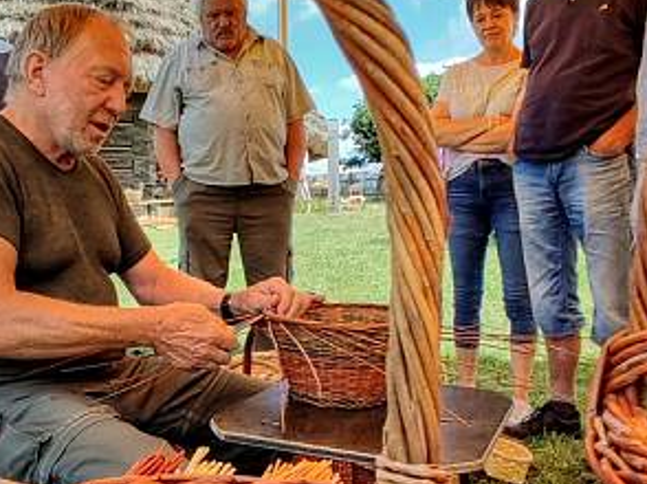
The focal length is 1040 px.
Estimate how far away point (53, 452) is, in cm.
155.7
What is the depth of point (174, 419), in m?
1.864
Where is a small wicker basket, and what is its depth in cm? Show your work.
Location: (333, 353)
Opposite edges: (249, 337), (384, 361)
Size in the image = sqrt((384 - 249)**2 + (361 - 337)**2) = 137 px
Actual size ~ 20.9 cm
Distance = focal length * actual size / size in the image = 1040 * 20.9 / 137 = 158.7 cm
